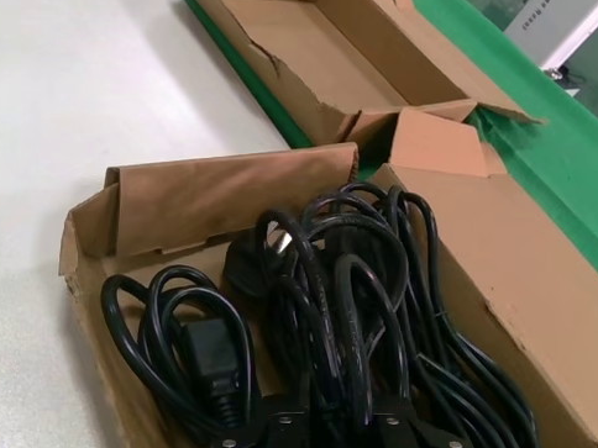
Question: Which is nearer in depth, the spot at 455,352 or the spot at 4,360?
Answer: The spot at 4,360

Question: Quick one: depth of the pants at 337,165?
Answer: This photo doesn't show any pants.

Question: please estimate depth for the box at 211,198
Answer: Roughly 27.0cm

